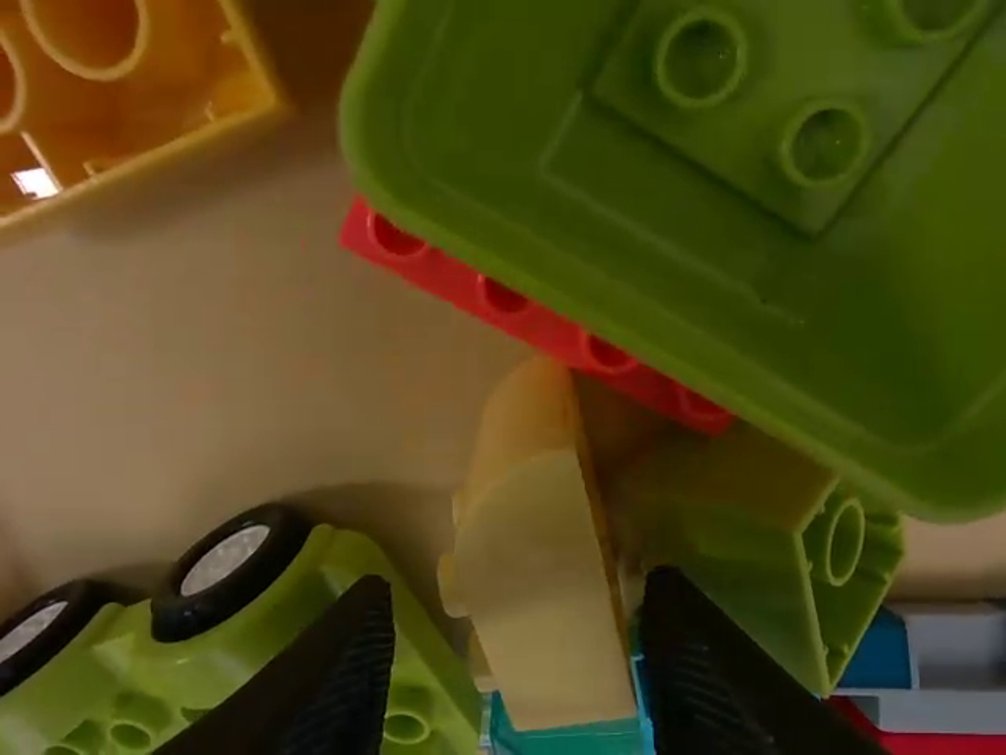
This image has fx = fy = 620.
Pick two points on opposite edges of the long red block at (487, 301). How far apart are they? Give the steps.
Physical size ≈ 6.3 cm
Endpoints: (346, 219), (713, 433)
Size in pixels = √((713 − 346)² + (433 − 219)²) = 425 px
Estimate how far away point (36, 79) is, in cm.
6.8
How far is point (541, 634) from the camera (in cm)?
8.7
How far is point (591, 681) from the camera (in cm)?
9.0
